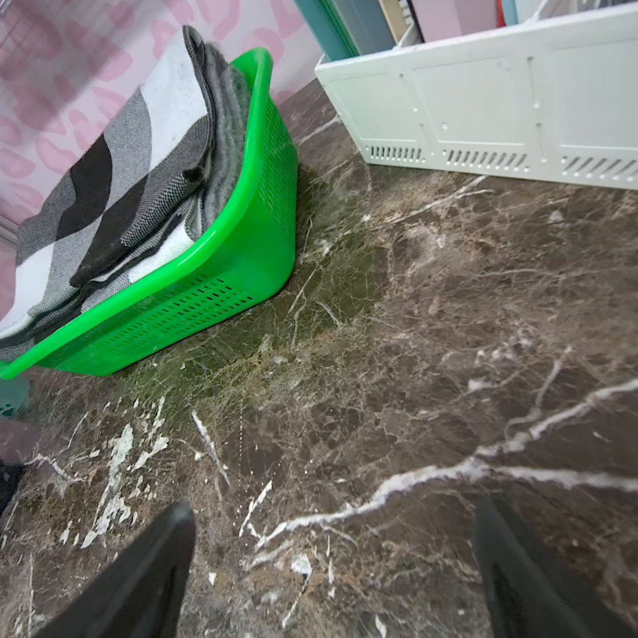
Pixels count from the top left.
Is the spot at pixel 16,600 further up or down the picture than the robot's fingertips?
down
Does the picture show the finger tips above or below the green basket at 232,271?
below
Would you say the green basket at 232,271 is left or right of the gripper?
left
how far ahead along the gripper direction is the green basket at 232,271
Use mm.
198 mm
